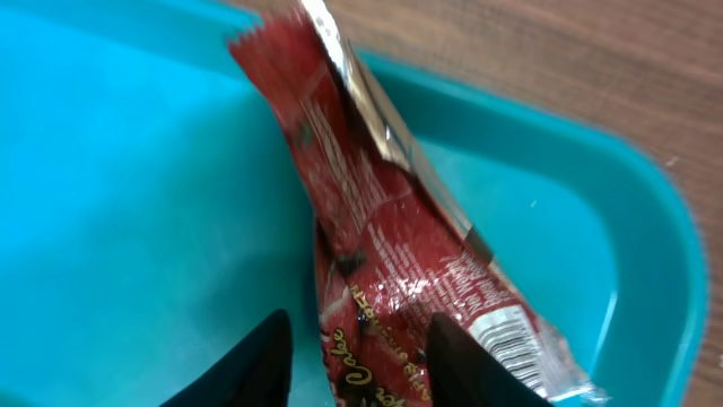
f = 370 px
How far does the point at x=526, y=75 lie from the point of view of this shot? Give it in cm. Tell me briefly. Roughly 11.5cm.
Find the depth of the point at x=207, y=291. Give it in cm. Answer in a sentence. The point at x=207, y=291 sits about 10.7cm away.
What's the z-distance of the point at x=312, y=339 from the camera? Give it in cm. Answer in a sentence. It's 11.0cm away.
How far from the camera would you say the point at x=484, y=80 is? Give it in cm. Tell me briefly. Approximately 11.4cm.
